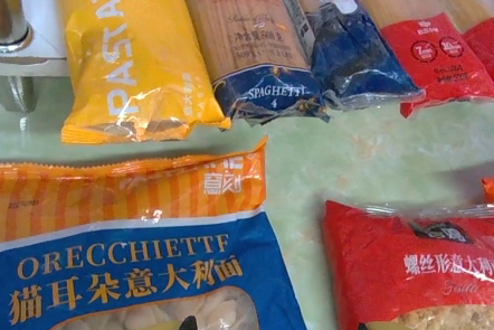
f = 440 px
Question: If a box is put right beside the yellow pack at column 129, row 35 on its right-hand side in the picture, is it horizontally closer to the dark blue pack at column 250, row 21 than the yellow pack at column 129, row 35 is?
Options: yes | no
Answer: yes

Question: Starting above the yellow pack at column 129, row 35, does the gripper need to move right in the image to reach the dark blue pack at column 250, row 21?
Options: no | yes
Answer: yes

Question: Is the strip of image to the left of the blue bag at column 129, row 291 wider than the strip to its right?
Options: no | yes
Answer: no

